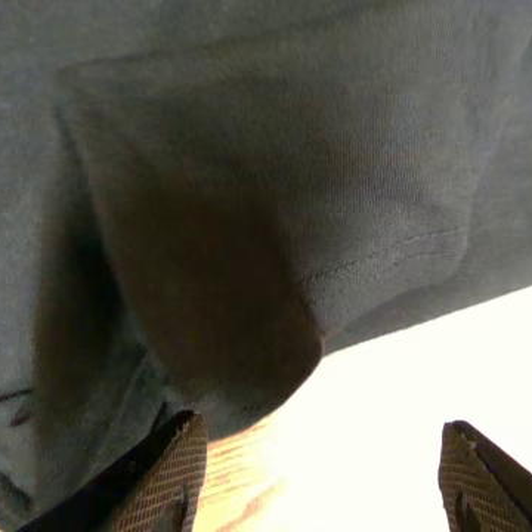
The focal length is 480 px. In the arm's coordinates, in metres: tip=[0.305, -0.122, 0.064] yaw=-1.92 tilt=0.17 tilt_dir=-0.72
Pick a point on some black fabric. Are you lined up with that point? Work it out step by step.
Black fabric: at (188, 189)
Going straight down, the gripper lands at: (310, 304)
Error right in the image ~ -0.038 m
Error up in the image ~ 0.039 m
Image right, in the arm's axes = (cos(yaw), sin(yaw)) = (cos(-1.92), sin(-1.92)) = (-0.342, -0.940)
Image up, in the arm's axes = (-sin(yaw), cos(yaw)) = (0.940, -0.342)
Move = error right * image right + error up * image up = -0.038 * (-0.342, -0.940) + 0.039 * (0.940, -0.342) = (0.050, 0.022) m
New position = tip + move = (0.305, -0.122) + (0.050, 0.022) = (0.355, -0.100) m
Distance to move = sqrt(0.050**2 + 0.022**2) = 0.055 m
Lined up (within 0.02 m)? 0.055 >= 0.02, so no
